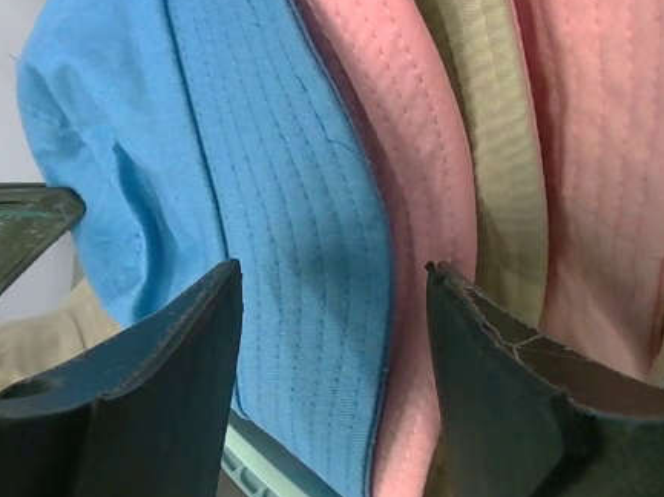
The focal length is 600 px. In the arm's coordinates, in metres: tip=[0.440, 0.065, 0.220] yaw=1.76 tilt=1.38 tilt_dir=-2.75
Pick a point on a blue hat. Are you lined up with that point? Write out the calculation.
Blue hat: pixel (181, 103)
Going straight down, the gripper lands at: (332, 281)
Offset right in the picture ≈ -0.023 m
Offset up in the picture ≈ 0.048 m
Picture right, in the arm's axes = (cos(yaw), sin(yaw)) = (cos(1.76), sin(1.76)) = (-0.188, 0.982)
Picture up, in the arm's axes = (-sin(yaw), cos(yaw)) = (-0.982, -0.188)
Move = offset right × picture right + offset up × picture up = -0.023 × (-0.188, 0.982) + 0.048 × (-0.982, -0.188) = (-0.043, -0.032) m
Goal = tip + move = (0.440, 0.065) + (-0.043, -0.032) = (0.397, 0.033) m
Distance to move = √((-0.043)² + (-0.032)²) = 0.054 m
Lined up (within 0.02 m)? 0.054 ≥ 0.02, so no
